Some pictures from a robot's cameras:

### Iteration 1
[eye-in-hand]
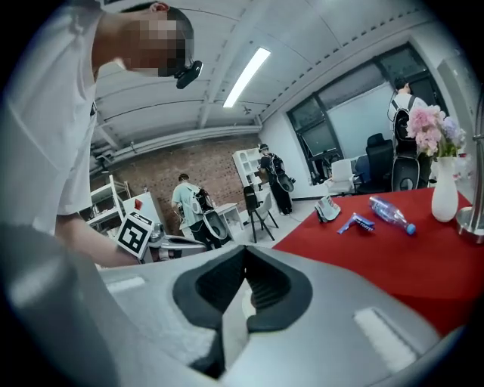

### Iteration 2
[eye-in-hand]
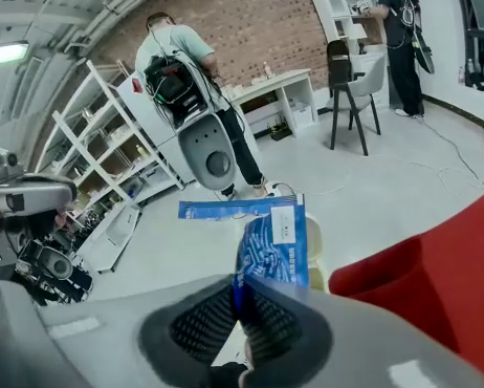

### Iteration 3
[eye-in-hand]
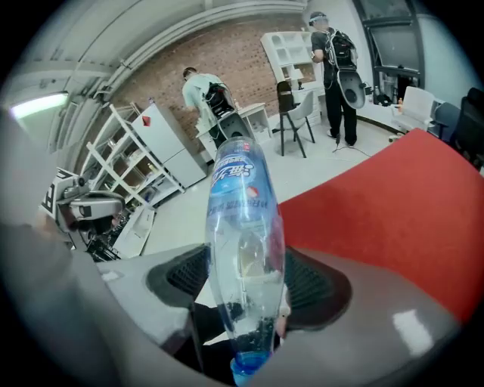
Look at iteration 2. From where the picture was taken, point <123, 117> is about 1.5 m away.

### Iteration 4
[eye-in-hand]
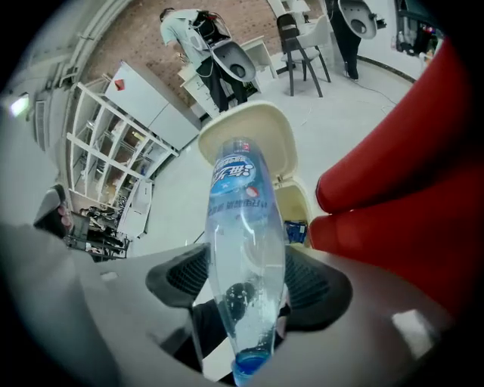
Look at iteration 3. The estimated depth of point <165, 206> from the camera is 2.1 m.
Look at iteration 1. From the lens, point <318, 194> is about 2.7 m away.
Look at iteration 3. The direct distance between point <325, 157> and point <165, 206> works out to 2.9 m.
